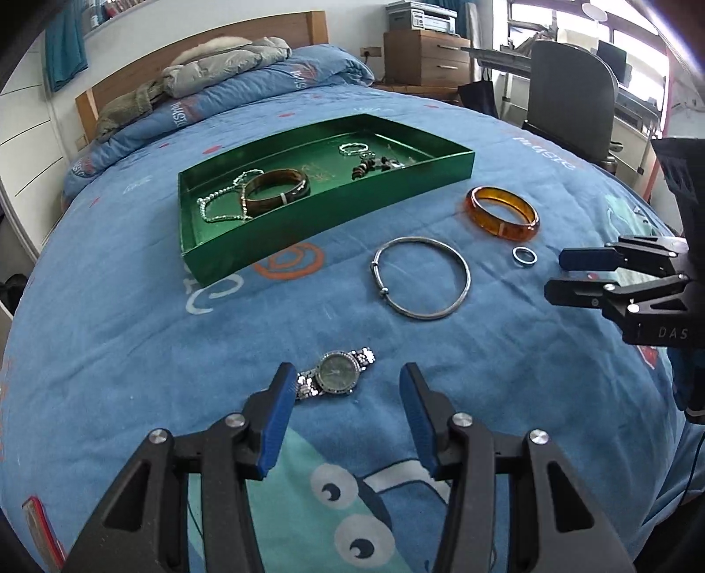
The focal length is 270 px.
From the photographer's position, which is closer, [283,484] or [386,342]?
[283,484]

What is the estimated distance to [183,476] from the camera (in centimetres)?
6.0

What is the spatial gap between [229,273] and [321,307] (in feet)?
0.258

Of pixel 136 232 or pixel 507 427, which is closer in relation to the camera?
pixel 507 427

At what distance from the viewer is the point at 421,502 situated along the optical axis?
0.323 ft

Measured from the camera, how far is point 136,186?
39.1cm

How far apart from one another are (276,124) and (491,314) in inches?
22.34

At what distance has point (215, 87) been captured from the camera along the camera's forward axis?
76.9 cm

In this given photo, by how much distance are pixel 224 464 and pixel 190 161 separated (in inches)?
21.34

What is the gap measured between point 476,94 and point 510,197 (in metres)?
1.694

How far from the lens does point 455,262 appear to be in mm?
184

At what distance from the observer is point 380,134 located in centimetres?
35.9

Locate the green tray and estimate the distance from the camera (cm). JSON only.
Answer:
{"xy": [331, 216], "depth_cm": 20.6}

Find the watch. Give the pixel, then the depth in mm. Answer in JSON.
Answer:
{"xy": [337, 376], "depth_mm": 139}

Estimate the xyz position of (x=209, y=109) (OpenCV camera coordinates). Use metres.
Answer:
(-0.569, -0.765, 0.794)

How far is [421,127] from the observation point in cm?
41.4

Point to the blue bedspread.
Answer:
(110, 344)

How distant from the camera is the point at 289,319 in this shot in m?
0.163

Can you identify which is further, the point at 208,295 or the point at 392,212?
the point at 392,212

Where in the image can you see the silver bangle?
(421, 278)

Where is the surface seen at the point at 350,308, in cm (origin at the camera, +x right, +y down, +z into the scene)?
(0.1, 0.7, 16.6)
